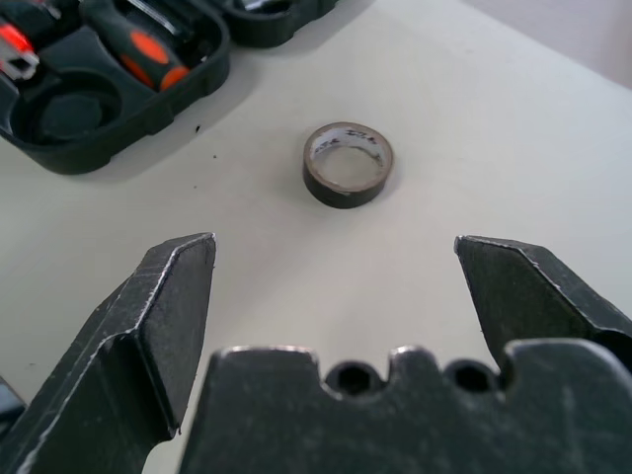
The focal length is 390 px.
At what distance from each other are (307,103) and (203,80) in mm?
64

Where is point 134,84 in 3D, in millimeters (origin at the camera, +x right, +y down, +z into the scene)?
(-102, -87, 224)

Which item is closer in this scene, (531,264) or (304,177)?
(531,264)

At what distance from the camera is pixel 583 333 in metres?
0.060

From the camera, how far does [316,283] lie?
0.191 meters

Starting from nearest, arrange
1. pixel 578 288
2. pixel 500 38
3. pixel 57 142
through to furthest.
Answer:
pixel 578 288 < pixel 57 142 < pixel 500 38

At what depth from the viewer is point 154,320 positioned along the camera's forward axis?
2.45 inches

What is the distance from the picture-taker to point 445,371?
55mm

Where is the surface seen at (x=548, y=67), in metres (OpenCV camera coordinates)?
(0.163, -0.116, 0.269)

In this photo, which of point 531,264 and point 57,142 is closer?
point 531,264

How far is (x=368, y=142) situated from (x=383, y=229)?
0.168 ft

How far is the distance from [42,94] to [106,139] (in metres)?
0.055

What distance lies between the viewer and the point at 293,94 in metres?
0.243

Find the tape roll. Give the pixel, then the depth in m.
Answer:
(346, 163), 0.222 m

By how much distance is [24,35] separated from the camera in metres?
0.239

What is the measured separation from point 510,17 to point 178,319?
32.1cm

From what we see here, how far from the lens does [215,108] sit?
0.773 feet

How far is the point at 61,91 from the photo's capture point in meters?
0.226

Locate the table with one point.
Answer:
(474,118)
